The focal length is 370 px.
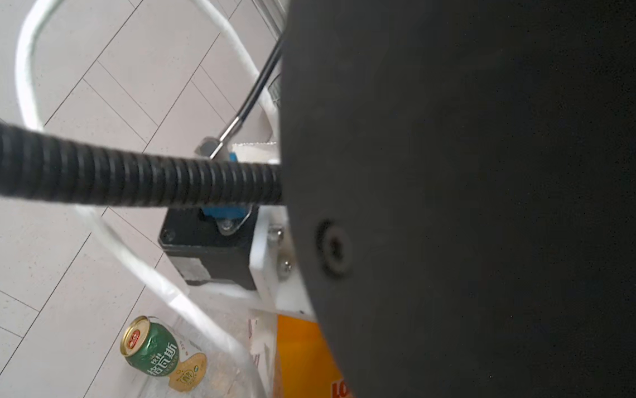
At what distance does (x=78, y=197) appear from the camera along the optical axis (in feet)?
0.213

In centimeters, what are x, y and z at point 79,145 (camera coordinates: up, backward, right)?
(1.0, -6.5, -4.6)

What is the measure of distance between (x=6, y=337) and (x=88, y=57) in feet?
1.295

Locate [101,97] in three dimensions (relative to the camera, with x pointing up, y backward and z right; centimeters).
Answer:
(14.7, -54.5, -33.8)

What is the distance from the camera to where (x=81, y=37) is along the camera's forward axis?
0.526 meters

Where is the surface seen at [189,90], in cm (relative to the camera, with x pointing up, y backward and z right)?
(18.5, -68.0, -24.3)

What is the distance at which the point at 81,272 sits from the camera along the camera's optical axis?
0.500 metres

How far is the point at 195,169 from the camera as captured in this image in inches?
3.61

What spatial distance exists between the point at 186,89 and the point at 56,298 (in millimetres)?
402

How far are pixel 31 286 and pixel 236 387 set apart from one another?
0.313 meters

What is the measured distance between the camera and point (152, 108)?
0.614 metres

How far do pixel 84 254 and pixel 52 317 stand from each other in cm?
9.5

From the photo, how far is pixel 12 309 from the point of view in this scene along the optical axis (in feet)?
1.391

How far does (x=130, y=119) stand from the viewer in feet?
1.903

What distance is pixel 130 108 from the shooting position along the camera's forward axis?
1.907ft

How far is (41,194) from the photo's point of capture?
5.9cm

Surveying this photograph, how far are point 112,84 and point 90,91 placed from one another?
0.038m
